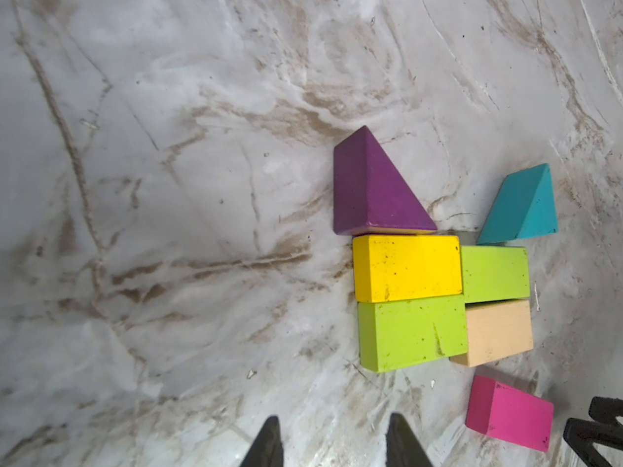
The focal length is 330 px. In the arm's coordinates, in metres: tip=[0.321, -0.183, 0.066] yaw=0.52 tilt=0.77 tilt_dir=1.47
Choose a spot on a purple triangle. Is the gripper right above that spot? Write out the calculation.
Purple triangle: pixel (371, 193)
Going straight down, the gripper lands at: (271, 386)
Gap right in the image ≈ 0.031 m
Gap up in the image ≈ 0.076 m
Image right, in the arm's axes = (cos(yaw), sin(yaw)) = (cos(0.52), sin(0.52)) = (0.868, 0.497)
Image up, in the arm's axes = (-sin(yaw), cos(yaw)) = (-0.497, 0.868)
Move = gap right × image right + gap up × image up = 0.031 × (0.868, 0.497) + 0.076 × (-0.497, 0.868) = (-0.011, 0.081) m
Target = tip + move = (0.321, -0.183) + (-0.011, 0.081) = (0.310, -0.102) m
Distance to move = √((-0.011)² + 0.081²) = 0.082 m
Lined up (within 0.02 m)? 0.082 ≥ 0.02, so no
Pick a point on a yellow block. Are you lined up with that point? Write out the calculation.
Yellow block: pixel (407, 266)
Going straight down, the gripper lands at: (271, 386)
Gap right in the image ≈ 0.062 m
Gap up in the image ≈ 0.048 m
Image right, in the arm's axes = (cos(yaw), sin(yaw)) = (cos(0.52), sin(0.52)) = (0.868, 0.497)
Image up, in the arm's axes = (-sin(yaw), cos(yaw)) = (-0.497, 0.868)
Move = gap right × image right + gap up × image up = 0.062 × (0.868, 0.497) + 0.048 × (-0.497, 0.868) = (0.030, 0.072) m
Target = tip + move = (0.321, -0.183) + (0.030, 0.072) = (0.351, -0.111) m
Distance to move = √(0.030² + 0.072²) = 0.078 m
Lined up (within 0.02 m)? 0.078 ≥ 0.02, so no
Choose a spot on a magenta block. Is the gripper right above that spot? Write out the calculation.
Magenta block: pixel (509, 413)
Going straight down, the gripper lands at: (271, 386)
Gap right in the image ≈ 0.137 m
Gap up in the image ≈ -0.028 m
Image right, in the arm's axes = (cos(yaw), sin(yaw)) = (cos(0.52), sin(0.52)) = (0.868, 0.497)
Image up, in the arm's axes = (-sin(yaw), cos(yaw)) = (-0.497, 0.868)
Move = gap right × image right + gap up × image up = 0.137 × (0.868, 0.497) + (-0.028) × (-0.497, 0.868) = (0.133, 0.044) m
Target = tip + move = (0.321, -0.183) + (0.133, 0.044) = (0.454, -0.139) m
Distance to move = √(0.133² + 0.044²) = 0.140 m
Lined up (within 0.02 m)? 0.140 ≥ 0.02, so no
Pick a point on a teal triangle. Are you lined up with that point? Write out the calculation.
Teal triangle: pixel (522, 206)
Going straight down, the gripper lands at: (271, 386)
Gap right in the image ≈ 0.145 m
Gap up in the image ≈ 0.084 m
Image right, in the arm's axes = (cos(yaw), sin(yaw)) = (cos(0.52), sin(0.52)) = (0.868, 0.497)
Image up, in the arm's axes = (-sin(yaw), cos(yaw)) = (-0.497, 0.868)
Move = gap right × image right + gap up × image up = 0.145 × (0.868, 0.497) + 0.084 × (-0.497, 0.868) = (0.084, 0.145) m
Target = tip + move = (0.321, -0.183) + (0.084, 0.145) = (0.405, -0.038) m
Distance to move = √(0.084² + 0.145²) = 0.168 m
Lined up (within 0.02 m)? 0.168 ≥ 0.02, so no
